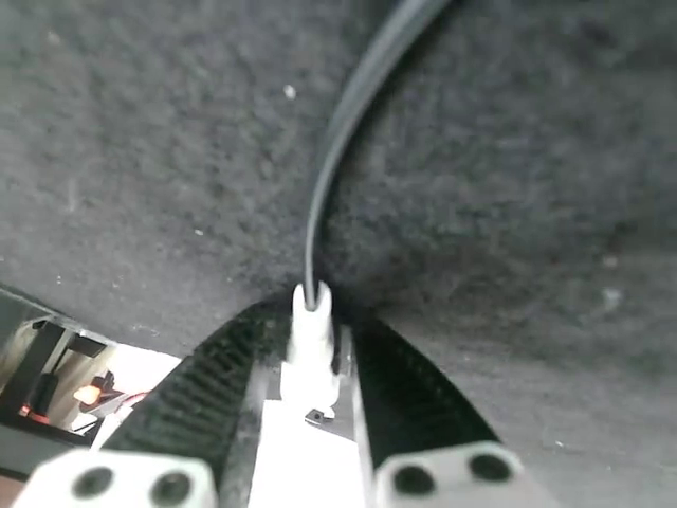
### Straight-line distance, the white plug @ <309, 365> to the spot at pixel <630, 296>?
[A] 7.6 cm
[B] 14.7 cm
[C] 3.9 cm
A

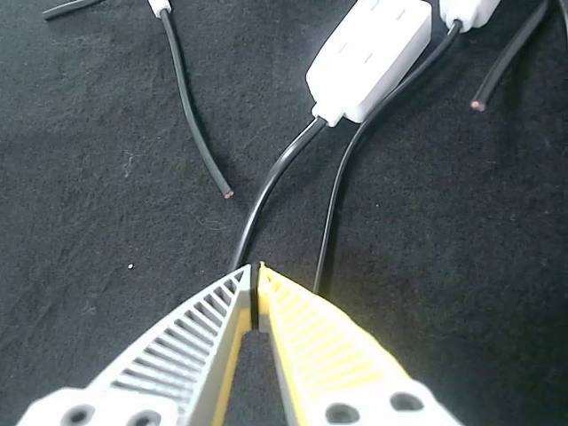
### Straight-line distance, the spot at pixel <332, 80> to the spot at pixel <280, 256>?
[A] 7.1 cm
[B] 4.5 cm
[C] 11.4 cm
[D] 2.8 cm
A

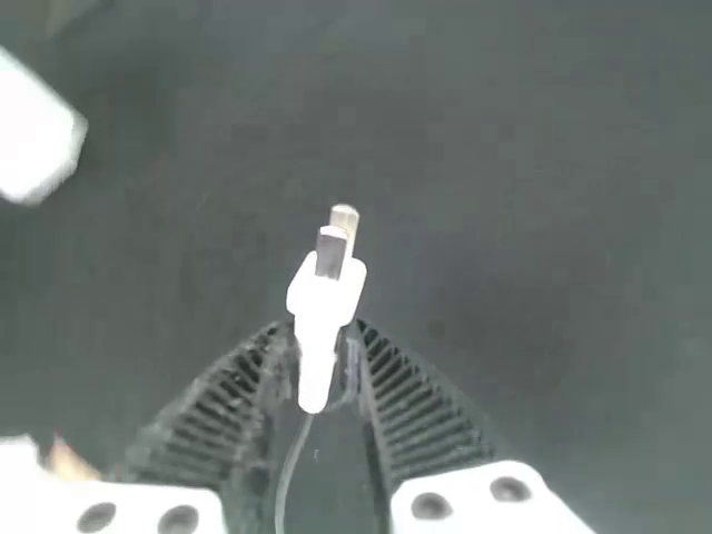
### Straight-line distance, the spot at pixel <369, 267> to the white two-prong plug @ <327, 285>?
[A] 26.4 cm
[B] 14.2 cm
B

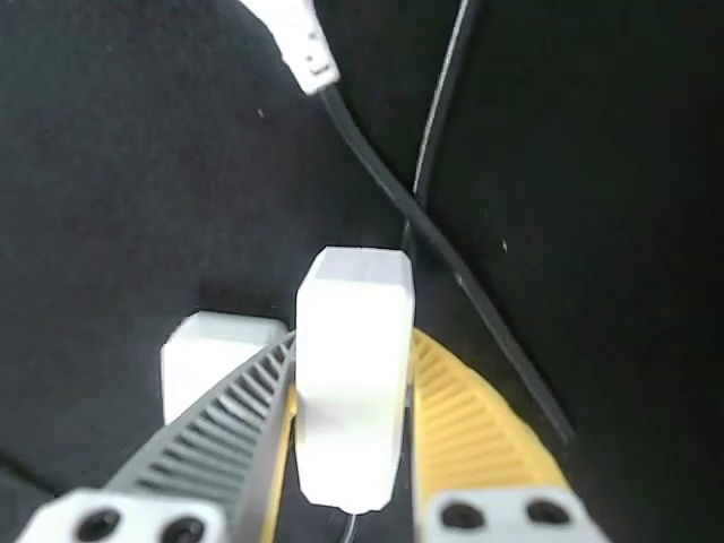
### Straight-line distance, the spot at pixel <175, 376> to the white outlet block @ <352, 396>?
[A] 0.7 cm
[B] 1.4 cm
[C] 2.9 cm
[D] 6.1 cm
D

